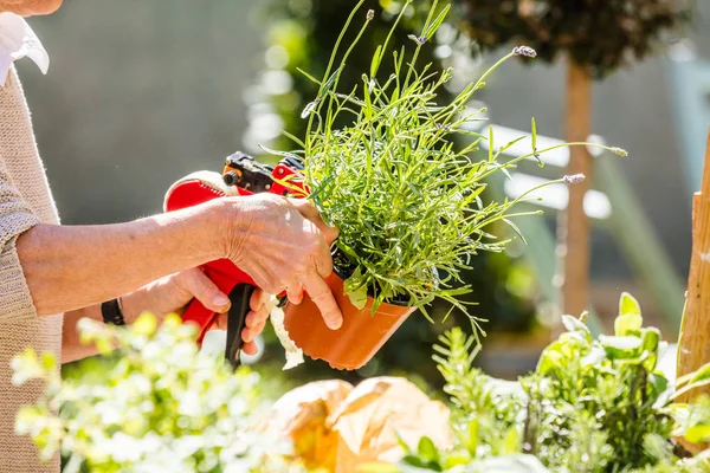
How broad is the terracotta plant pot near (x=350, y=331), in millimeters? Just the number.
120

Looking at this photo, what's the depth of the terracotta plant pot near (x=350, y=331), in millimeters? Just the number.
1294

